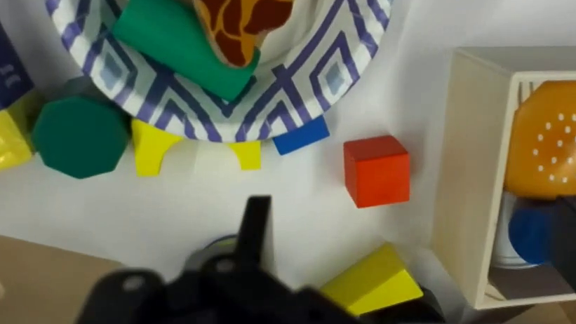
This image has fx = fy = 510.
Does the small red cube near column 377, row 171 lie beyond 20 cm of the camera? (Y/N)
Y
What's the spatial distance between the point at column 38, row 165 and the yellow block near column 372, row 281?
19.8 cm
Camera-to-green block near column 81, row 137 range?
23.4 cm
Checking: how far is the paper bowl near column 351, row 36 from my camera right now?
24.4 cm
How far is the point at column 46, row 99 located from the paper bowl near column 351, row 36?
15.6 cm
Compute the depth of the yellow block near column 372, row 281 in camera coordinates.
31.0 cm
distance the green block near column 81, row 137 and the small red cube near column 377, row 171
14.7 cm
